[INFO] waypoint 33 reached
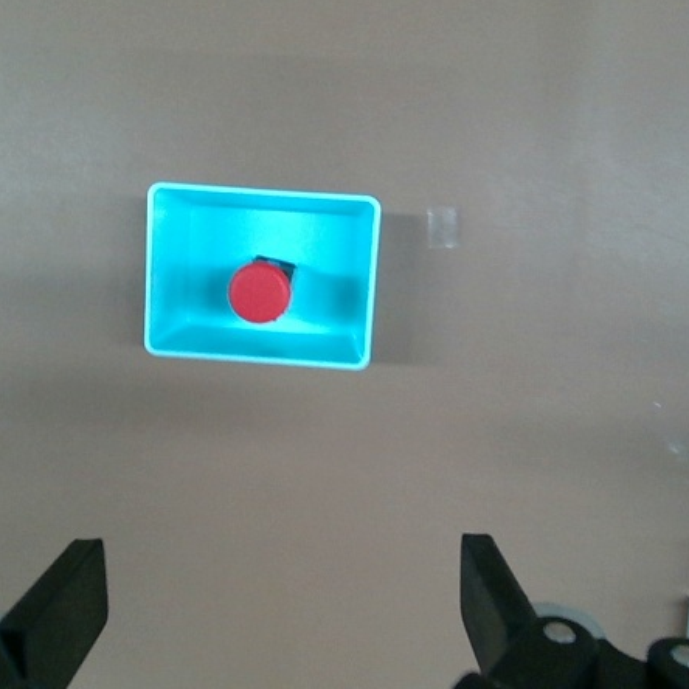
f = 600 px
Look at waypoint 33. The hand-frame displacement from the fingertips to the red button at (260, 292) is 2.9 cm left, 6.3 cm up and 21.0 cm forward.
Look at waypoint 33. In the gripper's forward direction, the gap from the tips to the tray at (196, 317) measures 29.1 cm.
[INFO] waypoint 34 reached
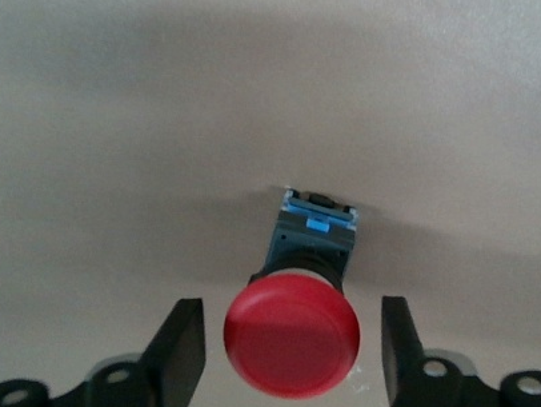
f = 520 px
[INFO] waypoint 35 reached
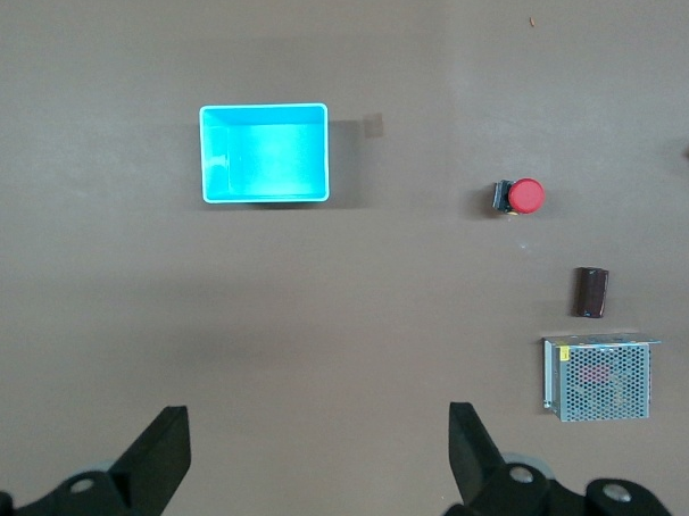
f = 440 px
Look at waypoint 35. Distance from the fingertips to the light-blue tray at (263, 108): 40.5 cm.
